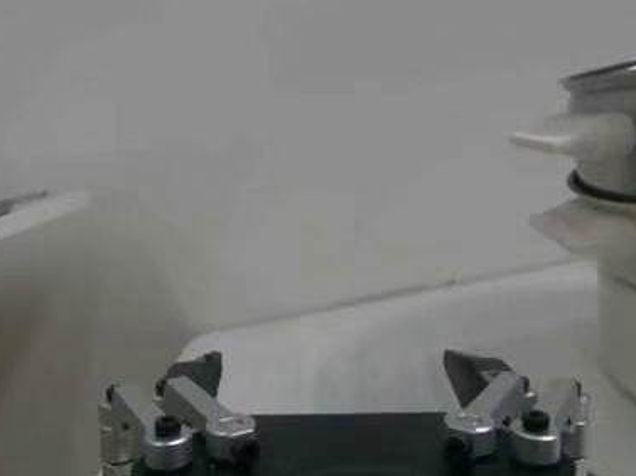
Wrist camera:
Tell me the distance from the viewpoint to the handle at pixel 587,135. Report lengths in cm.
Roughly 30.4 centimeters.
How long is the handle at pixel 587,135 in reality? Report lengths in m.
0.070 meters.
